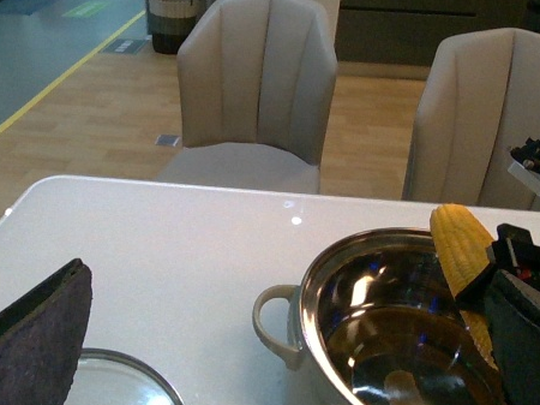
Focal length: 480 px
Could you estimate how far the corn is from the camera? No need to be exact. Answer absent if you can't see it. Roughly 37 centimeters
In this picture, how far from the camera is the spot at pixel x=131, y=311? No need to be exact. Roughly 57 centimeters
